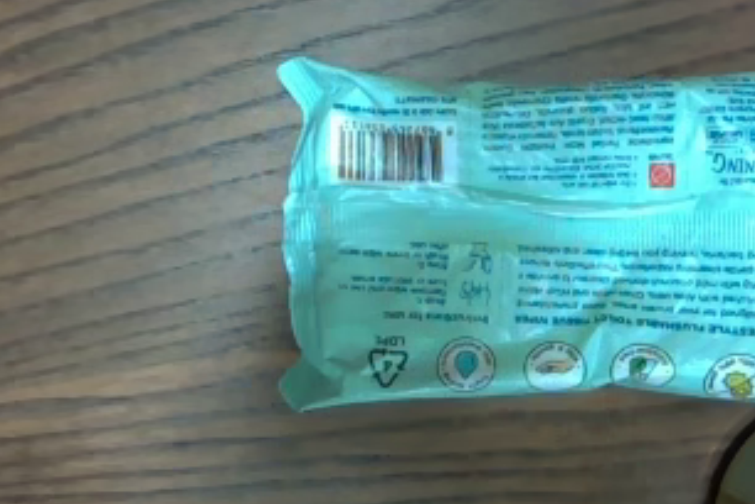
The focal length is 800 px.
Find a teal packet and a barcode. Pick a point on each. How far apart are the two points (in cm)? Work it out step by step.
Teal packet: pixel (558, 240), depth ≈ 17.4 cm
Barcode: pixel (388, 154), depth ≈ 18.0 cm
Offset across the image ≈ 4.2 cm
Depth offset = 18.0 - 17.4 = 0.6 cm
Total distance = √(offset across the image² + depth offset²) = √(4.2² + 0.6²) = 4.2 cm
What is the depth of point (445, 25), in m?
0.193
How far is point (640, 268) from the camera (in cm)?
17.0
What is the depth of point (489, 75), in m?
0.193
